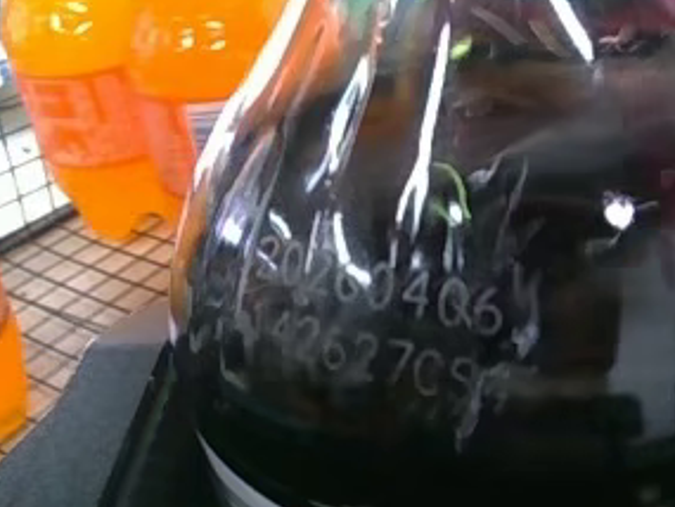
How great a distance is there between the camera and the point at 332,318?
0.063 meters

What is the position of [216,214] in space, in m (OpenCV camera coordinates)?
(-0.009, -0.003, 0.072)

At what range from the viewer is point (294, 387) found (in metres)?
0.063

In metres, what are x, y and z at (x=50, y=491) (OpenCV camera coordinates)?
(-0.019, 0.016, 0.066)

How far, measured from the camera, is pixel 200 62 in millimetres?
280

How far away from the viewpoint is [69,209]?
0.391 m

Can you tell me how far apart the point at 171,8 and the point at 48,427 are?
0.730 feet

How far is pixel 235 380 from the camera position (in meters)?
0.067

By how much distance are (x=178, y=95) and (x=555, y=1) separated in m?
0.231

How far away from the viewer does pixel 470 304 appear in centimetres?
6.0

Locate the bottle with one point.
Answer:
(538, 411)

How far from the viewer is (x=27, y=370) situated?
0.306 meters

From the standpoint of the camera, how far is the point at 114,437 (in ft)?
0.231
